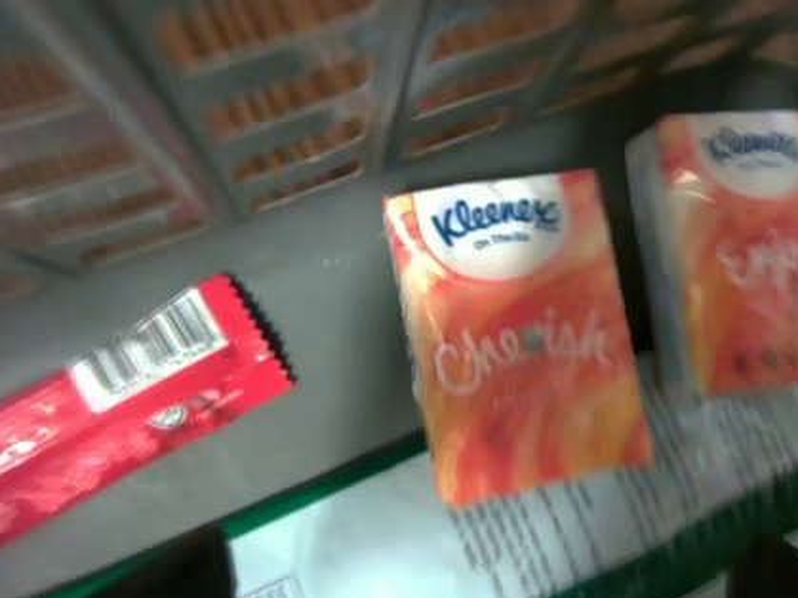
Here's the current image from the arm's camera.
How far should the jaws open to grab the barcode in millimeters?
14 millimetres
How far away does the red-and-white packet sit from the point where this was shot in millimeters?
144 millimetres
